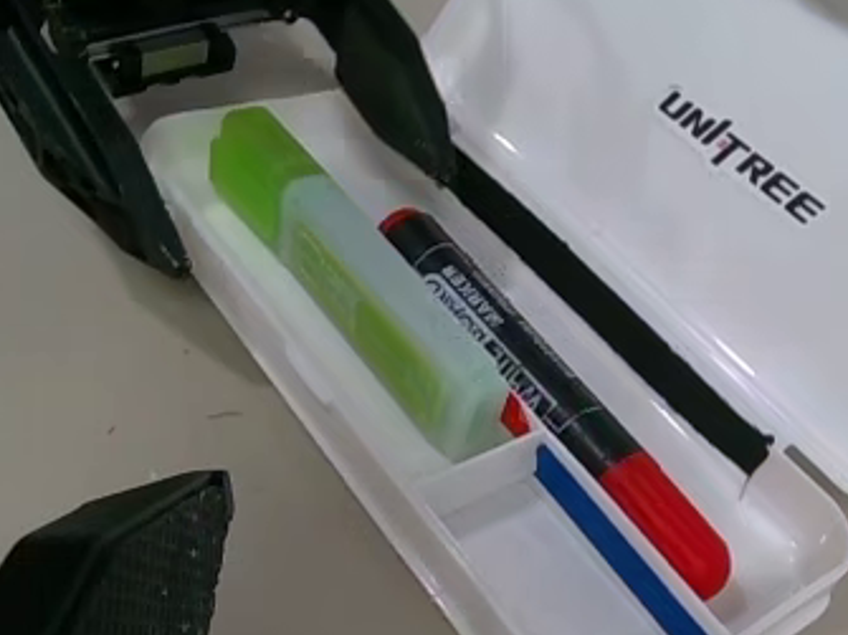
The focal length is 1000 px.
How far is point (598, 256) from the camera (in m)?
0.290
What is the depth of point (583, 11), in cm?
29.8
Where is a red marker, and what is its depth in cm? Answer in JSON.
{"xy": [570, 411], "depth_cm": 24.6}
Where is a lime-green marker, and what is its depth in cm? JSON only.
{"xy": [441, 378], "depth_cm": 23.2}
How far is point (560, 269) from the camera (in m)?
0.285
